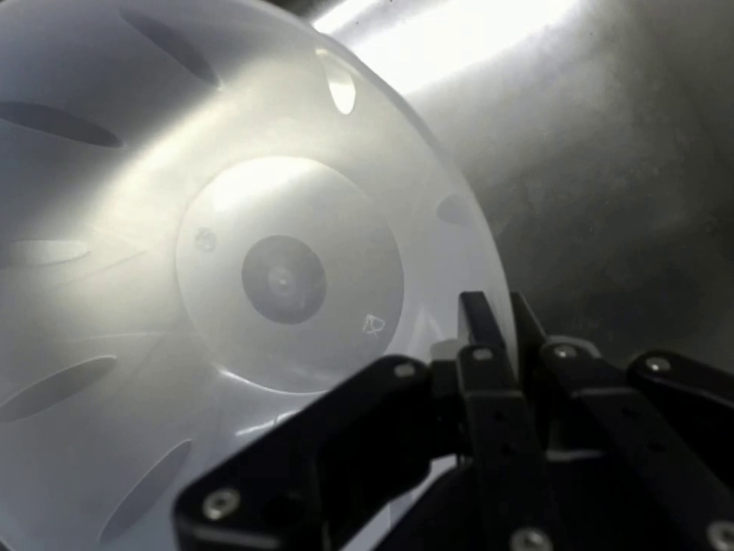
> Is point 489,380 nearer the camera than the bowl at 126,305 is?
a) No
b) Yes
b
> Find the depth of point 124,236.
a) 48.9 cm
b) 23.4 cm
b
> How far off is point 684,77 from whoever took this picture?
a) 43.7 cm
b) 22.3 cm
b
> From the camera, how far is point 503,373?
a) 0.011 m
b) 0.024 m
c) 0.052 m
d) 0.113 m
d
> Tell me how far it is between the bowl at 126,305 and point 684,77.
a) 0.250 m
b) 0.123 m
a
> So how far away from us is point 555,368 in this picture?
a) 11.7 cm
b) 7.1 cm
a
